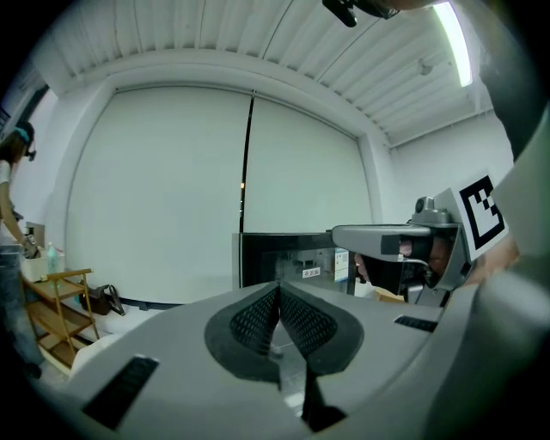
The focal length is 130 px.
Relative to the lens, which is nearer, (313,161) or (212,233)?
(212,233)

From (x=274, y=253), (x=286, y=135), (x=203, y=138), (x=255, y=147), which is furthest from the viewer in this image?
(x=286, y=135)

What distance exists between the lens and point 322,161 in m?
1.388

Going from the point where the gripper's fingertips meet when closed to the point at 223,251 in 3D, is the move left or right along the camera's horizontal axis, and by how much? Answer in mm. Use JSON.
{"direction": "left", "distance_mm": 399}

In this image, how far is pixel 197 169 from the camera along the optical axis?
2.849 ft

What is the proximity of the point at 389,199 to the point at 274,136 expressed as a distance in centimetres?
196.1

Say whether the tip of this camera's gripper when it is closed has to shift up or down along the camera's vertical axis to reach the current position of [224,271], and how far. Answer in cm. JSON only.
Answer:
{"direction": "down", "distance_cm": 34.4}

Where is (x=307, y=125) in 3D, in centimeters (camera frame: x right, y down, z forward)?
(39.0, -116.9, 137.7)

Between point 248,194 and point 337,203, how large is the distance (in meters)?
0.993

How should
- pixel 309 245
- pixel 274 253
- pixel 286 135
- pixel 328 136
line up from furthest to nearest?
pixel 328 136
pixel 286 135
pixel 309 245
pixel 274 253

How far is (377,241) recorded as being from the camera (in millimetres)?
109

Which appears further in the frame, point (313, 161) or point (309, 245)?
point (313, 161)

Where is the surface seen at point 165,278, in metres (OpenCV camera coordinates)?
(-0.790, 0.429, 0.717)

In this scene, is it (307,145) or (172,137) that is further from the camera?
(307,145)

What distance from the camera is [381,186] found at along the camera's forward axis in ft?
5.190

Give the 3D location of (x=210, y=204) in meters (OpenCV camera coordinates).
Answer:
(-0.484, -0.106, 0.897)

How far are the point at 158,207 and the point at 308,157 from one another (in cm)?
145.3

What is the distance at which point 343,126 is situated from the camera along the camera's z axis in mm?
1611

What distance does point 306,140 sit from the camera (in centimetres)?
133.4

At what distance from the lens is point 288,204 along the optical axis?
3.838ft

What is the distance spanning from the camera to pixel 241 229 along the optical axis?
0.988 meters

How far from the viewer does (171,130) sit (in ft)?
2.555

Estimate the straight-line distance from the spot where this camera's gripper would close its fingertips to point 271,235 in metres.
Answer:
0.191

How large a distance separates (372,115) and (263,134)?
2061mm

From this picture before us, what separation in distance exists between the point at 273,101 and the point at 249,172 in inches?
40.37

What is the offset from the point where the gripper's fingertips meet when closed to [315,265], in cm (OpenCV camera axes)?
(10.1, 7.1, 22.3)

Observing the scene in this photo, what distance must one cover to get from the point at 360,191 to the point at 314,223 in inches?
39.06
